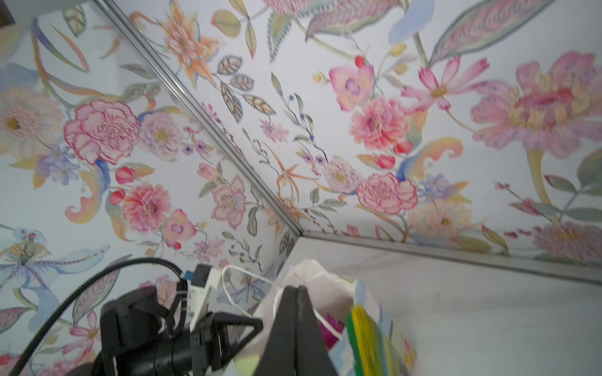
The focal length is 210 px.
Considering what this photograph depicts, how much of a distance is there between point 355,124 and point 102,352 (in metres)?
0.526

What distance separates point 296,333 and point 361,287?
0.260m

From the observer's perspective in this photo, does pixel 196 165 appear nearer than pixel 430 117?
No

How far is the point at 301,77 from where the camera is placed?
43.7cm

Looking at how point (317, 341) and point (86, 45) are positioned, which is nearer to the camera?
point (317, 341)

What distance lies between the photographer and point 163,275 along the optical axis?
0.613m

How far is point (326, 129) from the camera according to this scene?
49.4cm

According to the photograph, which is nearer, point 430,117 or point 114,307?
point 114,307

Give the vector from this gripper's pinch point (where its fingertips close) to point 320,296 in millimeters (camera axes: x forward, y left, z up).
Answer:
(299, -53, -157)

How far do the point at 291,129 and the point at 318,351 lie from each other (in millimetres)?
523

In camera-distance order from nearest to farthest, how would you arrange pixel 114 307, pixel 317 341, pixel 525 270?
pixel 317 341, pixel 114 307, pixel 525 270

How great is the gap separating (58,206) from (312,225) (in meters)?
0.733

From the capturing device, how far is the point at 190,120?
697 mm

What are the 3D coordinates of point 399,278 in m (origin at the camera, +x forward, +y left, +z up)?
(0.521, -0.263, -0.234)

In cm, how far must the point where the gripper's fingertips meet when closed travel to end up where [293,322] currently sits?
2.4

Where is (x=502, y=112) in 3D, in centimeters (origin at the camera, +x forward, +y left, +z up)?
(30.4, -30.4, 8.9)

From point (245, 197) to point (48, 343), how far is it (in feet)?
1.841

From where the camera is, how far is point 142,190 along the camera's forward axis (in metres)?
0.598

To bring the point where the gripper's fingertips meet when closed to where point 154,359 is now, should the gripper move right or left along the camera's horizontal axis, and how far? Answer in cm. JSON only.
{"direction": "left", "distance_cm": 19.7}

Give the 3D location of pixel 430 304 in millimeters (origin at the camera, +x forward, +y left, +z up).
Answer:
(445, -292, -251)

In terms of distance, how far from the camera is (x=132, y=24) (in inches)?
23.44

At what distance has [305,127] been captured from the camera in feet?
1.722

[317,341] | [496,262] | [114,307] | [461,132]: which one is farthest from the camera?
[496,262]

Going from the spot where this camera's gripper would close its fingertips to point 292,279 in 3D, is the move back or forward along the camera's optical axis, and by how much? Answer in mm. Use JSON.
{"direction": "forward", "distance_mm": 291}

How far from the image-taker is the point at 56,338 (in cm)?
47.4

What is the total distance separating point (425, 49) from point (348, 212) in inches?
17.94

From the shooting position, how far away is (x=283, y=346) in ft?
0.205
